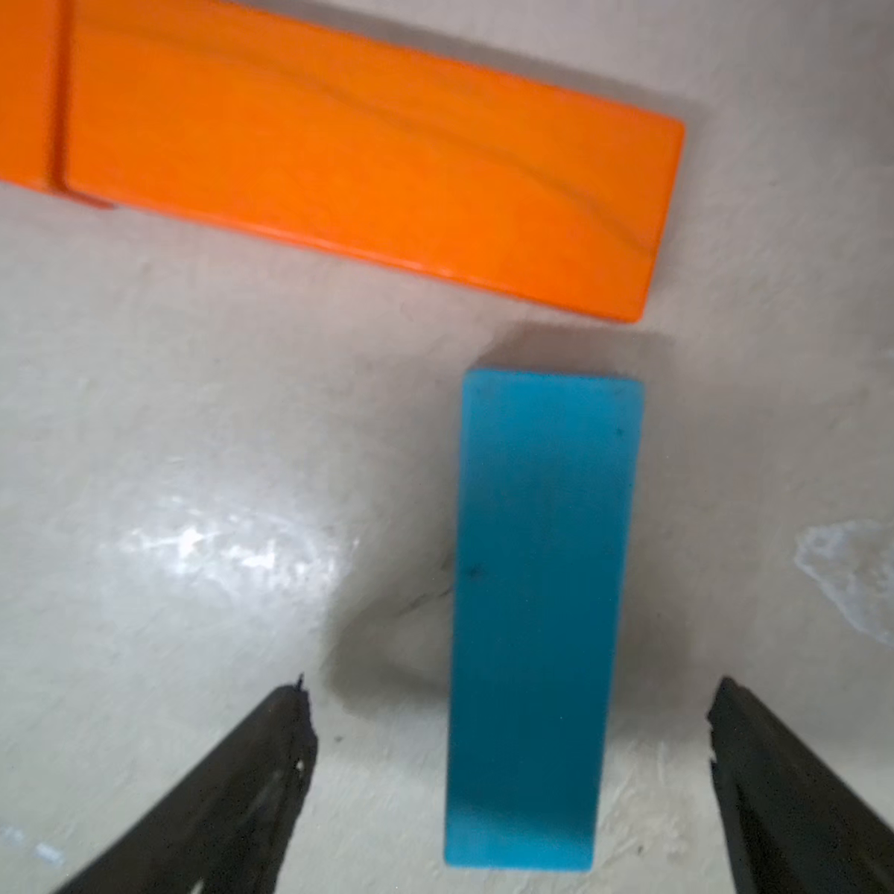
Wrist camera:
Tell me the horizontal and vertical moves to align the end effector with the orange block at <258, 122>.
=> left: 0.039m, up: 0.094m
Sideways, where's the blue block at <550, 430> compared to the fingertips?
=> right: 0.006m
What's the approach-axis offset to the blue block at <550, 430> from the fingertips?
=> roughly 0.012m
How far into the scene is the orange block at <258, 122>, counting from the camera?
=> roughly 0.075m
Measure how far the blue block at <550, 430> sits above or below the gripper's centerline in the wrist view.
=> up: 0.053m
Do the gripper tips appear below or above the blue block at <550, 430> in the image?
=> below
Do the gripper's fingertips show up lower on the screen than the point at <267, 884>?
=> no
